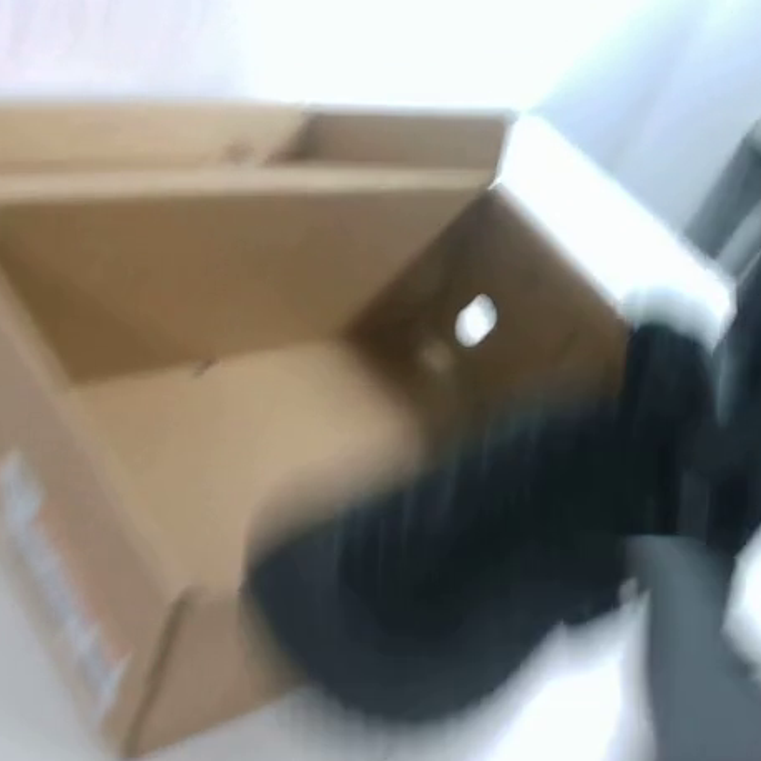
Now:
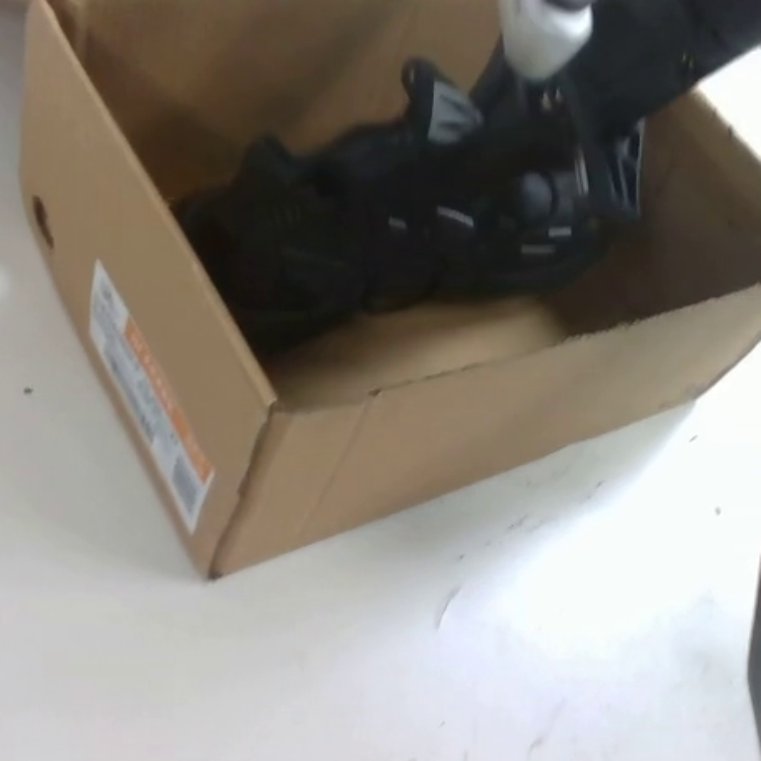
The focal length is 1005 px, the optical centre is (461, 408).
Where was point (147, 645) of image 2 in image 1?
out of view
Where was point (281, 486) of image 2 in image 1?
[193, 668]
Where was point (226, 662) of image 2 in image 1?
out of view
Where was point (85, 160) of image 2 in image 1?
[0, 353]
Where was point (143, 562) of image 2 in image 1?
[52, 753]
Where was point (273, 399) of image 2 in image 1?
[183, 584]
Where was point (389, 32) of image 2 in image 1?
[298, 220]
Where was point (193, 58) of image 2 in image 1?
[109, 251]
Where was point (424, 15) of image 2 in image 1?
[331, 204]
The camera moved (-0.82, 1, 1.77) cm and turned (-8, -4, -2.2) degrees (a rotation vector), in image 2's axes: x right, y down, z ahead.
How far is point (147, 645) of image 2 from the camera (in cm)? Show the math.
In image 1: out of view, so can't triangulate
Depth by eye ≈ 38.9 cm
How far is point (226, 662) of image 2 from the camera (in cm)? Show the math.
In image 1: out of view, so can't triangulate
Depth by eye ≈ 39.6 cm
